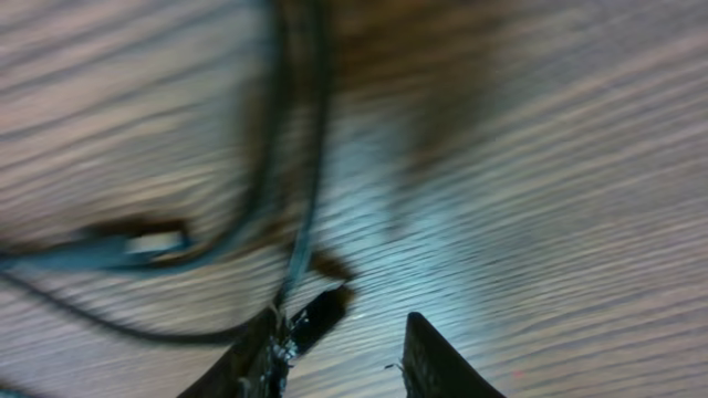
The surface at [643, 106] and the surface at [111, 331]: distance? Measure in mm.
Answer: Close to 196 millimeters.
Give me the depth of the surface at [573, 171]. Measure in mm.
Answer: The depth is 100 millimeters.
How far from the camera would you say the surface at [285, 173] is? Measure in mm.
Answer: Looks like 104 millimeters.
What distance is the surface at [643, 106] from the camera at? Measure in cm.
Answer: Close to 8.9 centimeters.
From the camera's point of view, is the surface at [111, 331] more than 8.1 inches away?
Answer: no
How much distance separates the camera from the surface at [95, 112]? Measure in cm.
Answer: Close to 9.6 centimeters.
